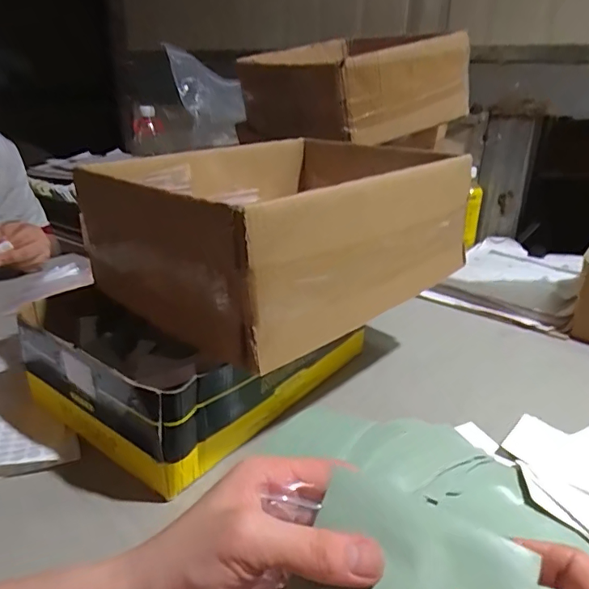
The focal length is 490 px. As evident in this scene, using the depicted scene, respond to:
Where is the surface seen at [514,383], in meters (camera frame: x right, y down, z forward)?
(0.248, 0.101, 0.554)

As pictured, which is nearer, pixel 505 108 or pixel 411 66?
pixel 411 66

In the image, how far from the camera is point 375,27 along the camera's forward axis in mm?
1059

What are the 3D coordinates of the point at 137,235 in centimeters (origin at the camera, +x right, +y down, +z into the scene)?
(-18.3, -6.8, 57.1)

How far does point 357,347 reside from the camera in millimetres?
570

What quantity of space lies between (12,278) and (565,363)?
2.568 ft

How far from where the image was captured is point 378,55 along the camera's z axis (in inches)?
26.70

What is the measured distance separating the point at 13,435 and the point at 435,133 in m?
0.769

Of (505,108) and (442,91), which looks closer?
(442,91)

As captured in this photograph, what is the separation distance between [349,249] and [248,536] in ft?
0.751

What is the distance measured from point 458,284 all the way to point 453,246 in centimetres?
22.8

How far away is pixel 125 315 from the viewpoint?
1.637ft

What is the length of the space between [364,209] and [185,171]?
0.807 feet

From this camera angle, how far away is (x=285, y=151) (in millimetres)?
614

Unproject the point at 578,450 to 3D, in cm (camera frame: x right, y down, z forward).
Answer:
(25.0, 13.7, 43.1)

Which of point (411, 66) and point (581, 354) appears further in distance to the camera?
point (411, 66)

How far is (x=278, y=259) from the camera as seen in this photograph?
34.1 cm

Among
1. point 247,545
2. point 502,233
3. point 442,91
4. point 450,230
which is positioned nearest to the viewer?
point 247,545

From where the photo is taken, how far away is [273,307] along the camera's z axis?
13.75 inches

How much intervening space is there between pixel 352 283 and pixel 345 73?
394mm

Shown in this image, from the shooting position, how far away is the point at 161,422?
345 mm

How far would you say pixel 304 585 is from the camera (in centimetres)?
23.2

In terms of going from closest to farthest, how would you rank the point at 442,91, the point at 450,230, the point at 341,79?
the point at 450,230 → the point at 341,79 → the point at 442,91
